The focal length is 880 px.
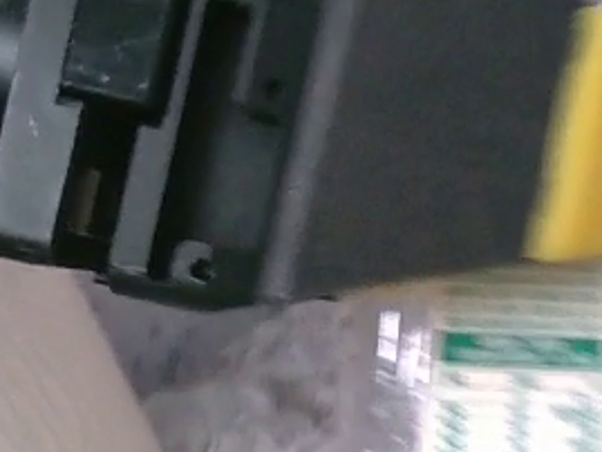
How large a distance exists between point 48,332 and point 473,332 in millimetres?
410

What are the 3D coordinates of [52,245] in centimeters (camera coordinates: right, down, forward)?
(-3.1, 0.3, 11.8)

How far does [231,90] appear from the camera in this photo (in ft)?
0.402

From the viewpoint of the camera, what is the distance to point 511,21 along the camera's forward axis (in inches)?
4.42

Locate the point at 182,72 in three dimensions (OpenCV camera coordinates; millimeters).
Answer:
(-15, -20, 120)

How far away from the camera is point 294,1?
4.57 inches

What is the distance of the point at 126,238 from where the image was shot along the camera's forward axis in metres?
0.117

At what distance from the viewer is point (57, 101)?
0.120 metres

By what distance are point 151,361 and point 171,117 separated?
0.674 metres

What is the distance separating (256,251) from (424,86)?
30 millimetres

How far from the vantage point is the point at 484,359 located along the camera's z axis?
0.440 ft

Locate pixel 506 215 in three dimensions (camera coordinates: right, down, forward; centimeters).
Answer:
(2.7, -0.1, 11.1)

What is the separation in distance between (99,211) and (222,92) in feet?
0.077

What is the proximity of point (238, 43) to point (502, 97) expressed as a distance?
3.6 cm

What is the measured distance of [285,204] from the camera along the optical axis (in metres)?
0.113

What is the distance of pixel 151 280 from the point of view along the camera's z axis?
0.386 ft

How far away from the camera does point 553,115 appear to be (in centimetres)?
11.2

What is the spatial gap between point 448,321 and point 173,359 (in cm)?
66.4
